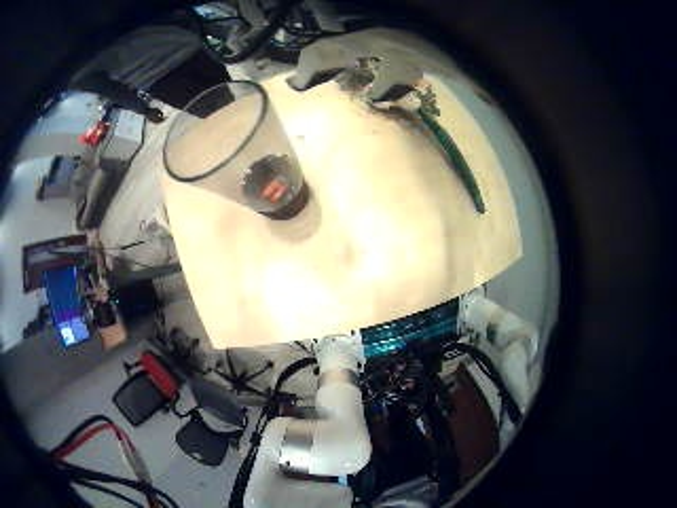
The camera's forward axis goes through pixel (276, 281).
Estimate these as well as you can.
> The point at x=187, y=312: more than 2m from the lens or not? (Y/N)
N
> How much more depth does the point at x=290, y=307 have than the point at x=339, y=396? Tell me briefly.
0.151m behind.
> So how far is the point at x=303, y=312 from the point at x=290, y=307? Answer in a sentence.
They're about 0.032m apart.
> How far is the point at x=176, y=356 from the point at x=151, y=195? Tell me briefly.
About 1.895m apart.
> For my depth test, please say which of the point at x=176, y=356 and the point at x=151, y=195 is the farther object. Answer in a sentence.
The point at x=176, y=356 is deeper.
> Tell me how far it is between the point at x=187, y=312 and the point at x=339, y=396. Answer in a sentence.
The distance is about 1.609m.
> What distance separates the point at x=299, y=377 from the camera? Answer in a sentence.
It's 1.267m away.
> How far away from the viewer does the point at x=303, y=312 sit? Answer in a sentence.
I'd say 0.372m.
